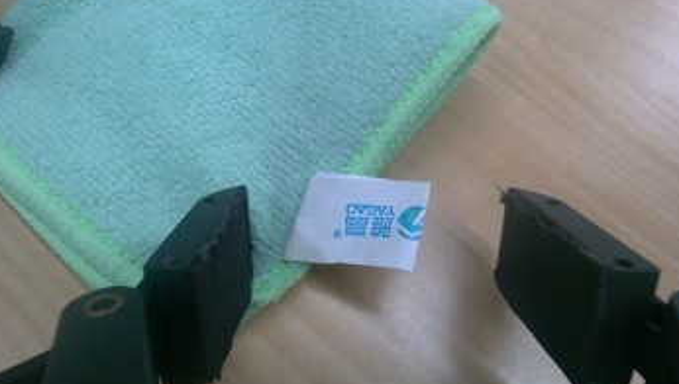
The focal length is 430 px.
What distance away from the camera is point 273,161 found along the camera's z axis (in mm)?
98

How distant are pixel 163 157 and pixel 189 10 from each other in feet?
0.151

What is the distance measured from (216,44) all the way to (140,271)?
0.061 metres

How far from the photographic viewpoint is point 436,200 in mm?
120

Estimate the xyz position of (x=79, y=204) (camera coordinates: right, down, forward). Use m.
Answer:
(-0.059, 0.003, 0.096)

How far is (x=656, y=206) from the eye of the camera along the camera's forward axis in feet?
0.396

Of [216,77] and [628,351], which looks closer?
[628,351]

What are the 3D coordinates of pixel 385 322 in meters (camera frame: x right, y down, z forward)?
(0.011, 0.032, 0.105)

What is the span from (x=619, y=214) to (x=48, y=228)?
15.6 centimetres

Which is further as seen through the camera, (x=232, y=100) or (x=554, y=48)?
(x=554, y=48)

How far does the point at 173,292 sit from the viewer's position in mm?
64

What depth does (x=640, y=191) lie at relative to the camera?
0.402 ft

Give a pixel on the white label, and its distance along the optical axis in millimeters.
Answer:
[358, 220], 89 millimeters

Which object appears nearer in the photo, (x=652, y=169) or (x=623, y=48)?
(x=652, y=169)

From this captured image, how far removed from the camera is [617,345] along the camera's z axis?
0.219ft

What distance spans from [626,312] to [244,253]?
0.067 metres

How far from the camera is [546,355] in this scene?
4.05 inches

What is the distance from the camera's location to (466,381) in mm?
100

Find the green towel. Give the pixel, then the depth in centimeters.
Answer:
(218, 96), 10.5 centimeters
